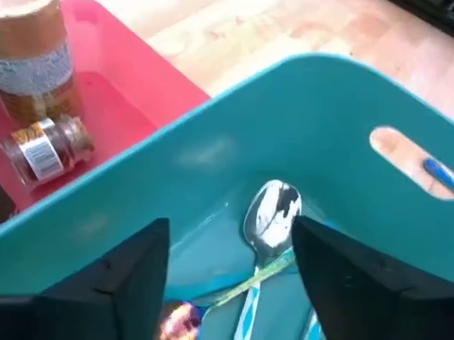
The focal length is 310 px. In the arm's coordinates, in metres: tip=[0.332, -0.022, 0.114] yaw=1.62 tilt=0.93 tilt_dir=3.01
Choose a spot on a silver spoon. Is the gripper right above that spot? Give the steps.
Silver spoon: at (272, 212)
Spot straight below the gripper: (173, 293)
Offset right in the image ≈ 0.066 m
Offset up in the image ≈ 0.054 m
Image right, in the arm's axes = (cos(yaw), sin(yaw)) = (cos(1.62), sin(1.62)) = (-0.049, 0.999)
Image up, in the arm's axes = (-sin(yaw), cos(yaw)) = (-0.999, -0.049)
Move = offset right × image right + offset up × image up = 0.066 × (-0.049, 0.999) + 0.054 × (-0.999, -0.049) = (-0.057, 0.063) m
New position = tip + move = (0.332, -0.022) + (-0.057, 0.063) = (0.275, 0.041) m
Distance to move = √((-0.057)² + 0.063²) = 0.085 m
Lined up (within 0.02 m)? 0.085 ≥ 0.02, so no
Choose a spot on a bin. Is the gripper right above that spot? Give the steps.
Bin: at (321, 94)
Spot straight below the gripper: (173, 293)
Offset right in the image ≈ 0.073 m
Offset up in the image ≈ 0.105 m
Image right, in the arm's axes = (cos(yaw), sin(yaw)) = (cos(1.62), sin(1.62)) = (-0.049, 0.999)
Image up, in the arm's axes = (-sin(yaw), cos(yaw)) = (-0.999, -0.049)
Move = offset right × image right + offset up × image up = 0.073 × (-0.049, 0.999) + 0.105 × (-0.999, -0.049) = (-0.108, 0.068) m
New position = tip + move = (0.332, -0.022) + (-0.108, 0.068) = (0.224, 0.046) m
Distance to move = √((-0.108)² + 0.068²) = 0.128 m
Lined up (within 0.02 m)? 0.128 ≥ 0.02, so no
